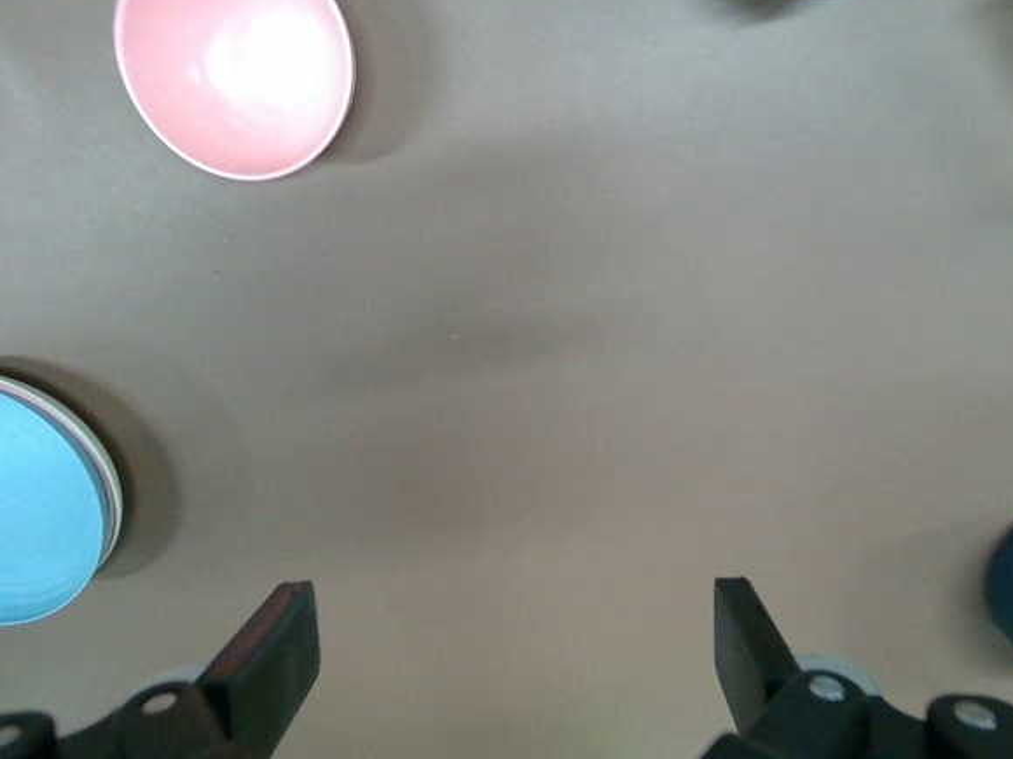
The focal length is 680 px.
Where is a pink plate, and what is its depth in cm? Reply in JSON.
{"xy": [234, 51], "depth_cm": 41.8}
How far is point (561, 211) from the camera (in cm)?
46.0
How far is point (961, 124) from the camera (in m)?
0.431
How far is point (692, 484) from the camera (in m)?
0.524
